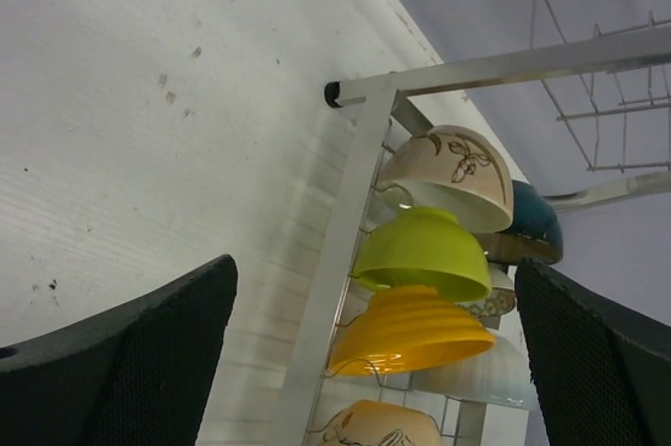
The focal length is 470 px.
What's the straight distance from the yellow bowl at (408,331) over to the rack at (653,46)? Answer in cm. 23.1 cm
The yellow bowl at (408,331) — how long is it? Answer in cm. 9.5 cm
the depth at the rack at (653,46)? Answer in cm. 27.7 cm
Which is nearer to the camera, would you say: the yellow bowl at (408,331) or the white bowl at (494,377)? the yellow bowl
